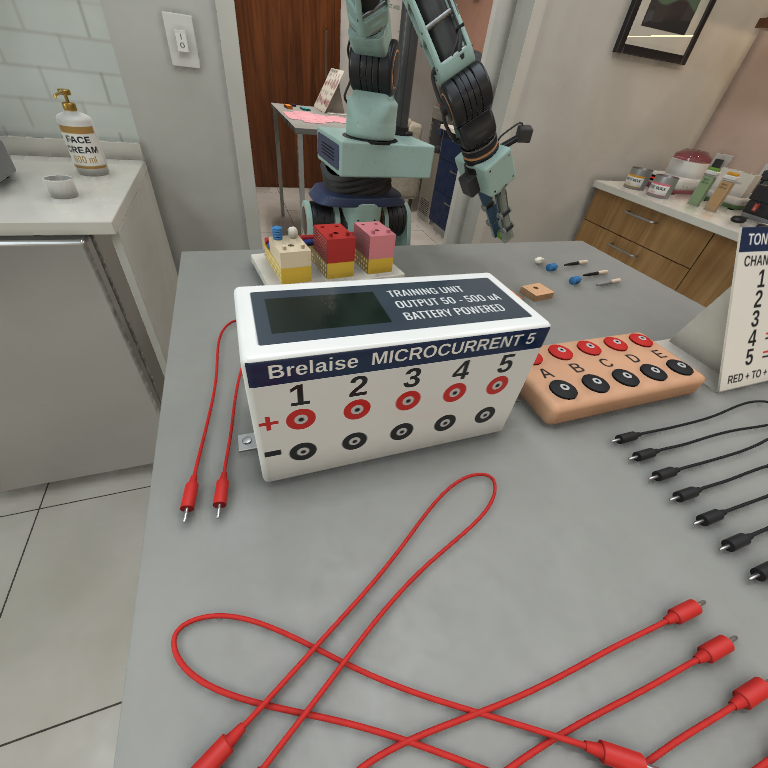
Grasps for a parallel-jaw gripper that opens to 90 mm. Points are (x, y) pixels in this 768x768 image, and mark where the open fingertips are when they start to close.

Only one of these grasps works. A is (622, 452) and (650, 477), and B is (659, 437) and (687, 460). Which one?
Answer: B

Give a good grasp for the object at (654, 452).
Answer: [[655, 443], [674, 458]]

